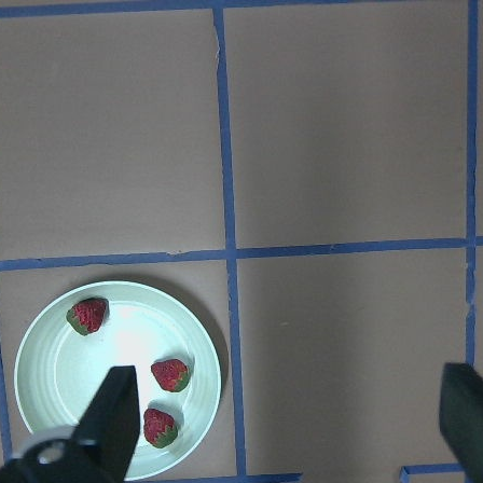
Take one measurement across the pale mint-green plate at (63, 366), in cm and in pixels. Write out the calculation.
True size ≈ 19.8 cm
Opposite edges: (29, 328), (212, 419)
Apparent size = √((212 - 29)² + (419 - 328)²) = 204 px
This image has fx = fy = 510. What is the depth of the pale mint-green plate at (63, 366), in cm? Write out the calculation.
Depth = focal length × true size / apparent size = 510 × 19.8 / 204 = 49.5 cm
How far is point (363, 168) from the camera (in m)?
0.490
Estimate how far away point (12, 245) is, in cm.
49.2
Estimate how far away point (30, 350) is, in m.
0.490
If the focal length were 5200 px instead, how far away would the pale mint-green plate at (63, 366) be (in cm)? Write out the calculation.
Depth = focal length × true size / apparent size = 5200 × 19.8 / 204 = 504.7 cm
